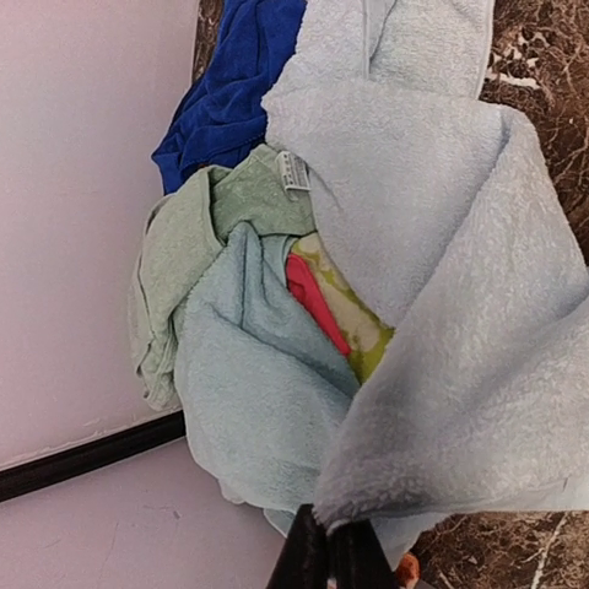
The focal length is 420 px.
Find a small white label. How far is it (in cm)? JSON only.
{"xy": [292, 166], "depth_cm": 27.3}
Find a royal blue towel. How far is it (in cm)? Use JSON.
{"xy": [219, 123], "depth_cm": 37.7}
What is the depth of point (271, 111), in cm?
28.6
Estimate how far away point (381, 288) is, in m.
0.249
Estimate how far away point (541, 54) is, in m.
0.195
